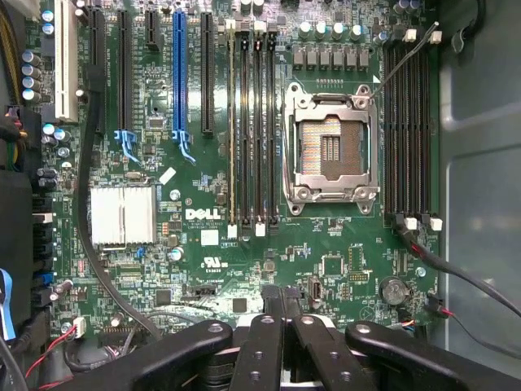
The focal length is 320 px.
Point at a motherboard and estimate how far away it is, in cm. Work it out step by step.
Location: (254, 167)
Edge pixels: (43, 168), (437, 162)
Size in pixels = sqrt((437 - 43)**2 + (168 - 162)**2) = 394 px
True size ~ 30.9 cm
Distance from the camera = focal length * true size / size in pixels = 320 * 30.9 / 394 = 25.1 cm
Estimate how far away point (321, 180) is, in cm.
24.9
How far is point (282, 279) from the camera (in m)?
0.253
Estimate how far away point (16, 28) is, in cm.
22.8
